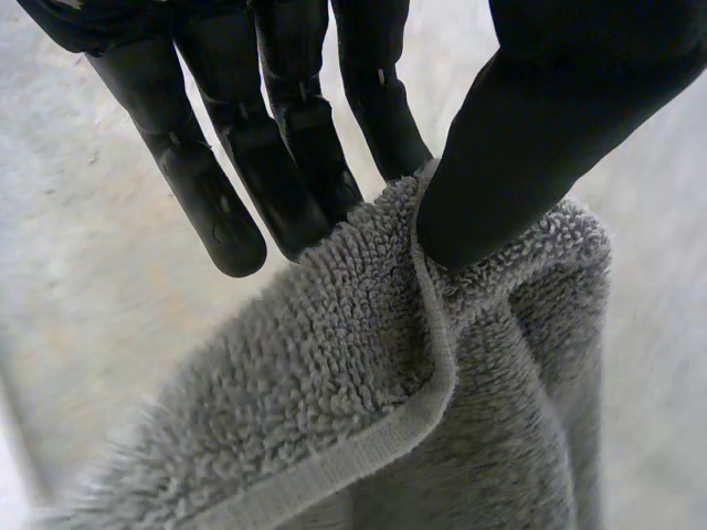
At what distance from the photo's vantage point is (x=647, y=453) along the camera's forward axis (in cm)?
48.9

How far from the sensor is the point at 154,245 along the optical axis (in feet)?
1.946

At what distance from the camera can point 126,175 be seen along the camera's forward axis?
2.076ft

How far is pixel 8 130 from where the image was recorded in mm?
664

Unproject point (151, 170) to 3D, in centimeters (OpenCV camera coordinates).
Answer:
(-29.8, -14.4, 63.4)

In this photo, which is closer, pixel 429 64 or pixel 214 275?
pixel 214 275

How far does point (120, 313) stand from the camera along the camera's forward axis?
0.562 metres

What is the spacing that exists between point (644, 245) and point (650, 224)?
1.34 inches

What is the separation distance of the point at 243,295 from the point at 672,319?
54.6 cm

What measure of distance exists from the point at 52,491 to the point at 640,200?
0.828 metres

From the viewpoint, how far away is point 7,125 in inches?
26.28

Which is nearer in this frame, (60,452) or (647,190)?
(60,452)

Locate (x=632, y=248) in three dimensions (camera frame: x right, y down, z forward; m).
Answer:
(0.371, -0.026, 0.574)

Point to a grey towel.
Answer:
(442, 420)

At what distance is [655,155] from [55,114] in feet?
2.984

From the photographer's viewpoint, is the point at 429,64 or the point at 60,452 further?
the point at 429,64

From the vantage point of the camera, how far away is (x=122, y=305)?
1.854ft

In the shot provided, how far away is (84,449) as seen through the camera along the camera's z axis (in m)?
0.505
